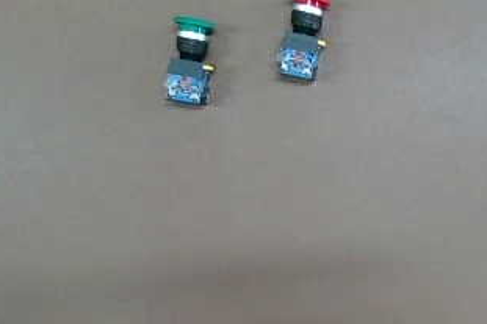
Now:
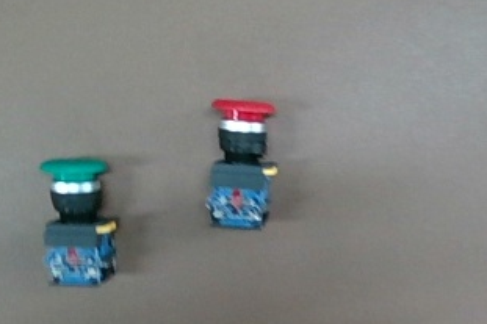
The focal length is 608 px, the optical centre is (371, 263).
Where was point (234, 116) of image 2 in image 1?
[303, 1]
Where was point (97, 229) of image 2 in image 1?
[203, 66]
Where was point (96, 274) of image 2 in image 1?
[197, 97]
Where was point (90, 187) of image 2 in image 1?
[202, 37]
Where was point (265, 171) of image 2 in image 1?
[318, 41]
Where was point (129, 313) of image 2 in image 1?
[211, 134]
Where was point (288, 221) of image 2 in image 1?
[330, 83]
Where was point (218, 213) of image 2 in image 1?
[284, 65]
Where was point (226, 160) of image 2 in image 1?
[293, 31]
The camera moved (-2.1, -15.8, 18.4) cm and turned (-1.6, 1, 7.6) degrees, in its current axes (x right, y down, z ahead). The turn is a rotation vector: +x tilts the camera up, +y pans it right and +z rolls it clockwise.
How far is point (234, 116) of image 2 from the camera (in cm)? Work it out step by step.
In image 1: (303, 1)
Lens distortion: small
With the camera's turn undone = (303, 1) rotated by (1.6, -1, -7.6) degrees = (256, -8)
Disparity in y = -8 − 116 = -124 px
Pixels from centre = -8 − 263 = -271 px
Depth = (focal length × move down − pixels from centre × move ahead) ÷ disparity = (608 × (-15.8) − (-271) × 18.4) ÷ (-124) = (-9606.4 − (-4986.4)) ÷ (-124) = -4620 ÷ (-124) = 37.3 cm
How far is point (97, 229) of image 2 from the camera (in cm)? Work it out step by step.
In image 1: (203, 66)
Lens distortion: small
With the camera's turn undone = (203, 66) rotated by (1.6, -1, -7.6) degrees = (164, 71)
Disparity in y = 71 − 229 = -158 px
Pixels from centre = 71 − 263 = -192 px
Depth = (focal length × move down − pixels from centre × move ahead) ÷ disparity = (608 × (-15.8) − (-192) × 18.4) ÷ (-158) = (-9606.4 − (-3532.8)) ÷ (-158) = -6073.6 ÷ (-158) = 38.4 cm
